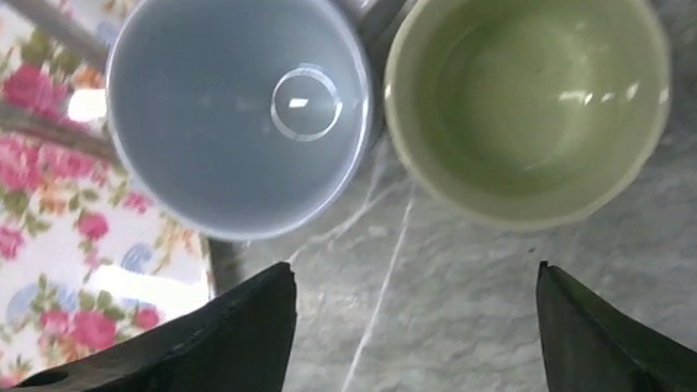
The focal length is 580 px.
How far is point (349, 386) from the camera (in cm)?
29.6
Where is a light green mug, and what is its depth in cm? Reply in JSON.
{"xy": [530, 64], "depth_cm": 25.9}
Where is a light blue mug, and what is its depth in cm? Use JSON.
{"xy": [244, 111], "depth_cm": 23.8}
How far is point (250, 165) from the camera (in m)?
0.223
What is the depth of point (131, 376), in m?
0.076
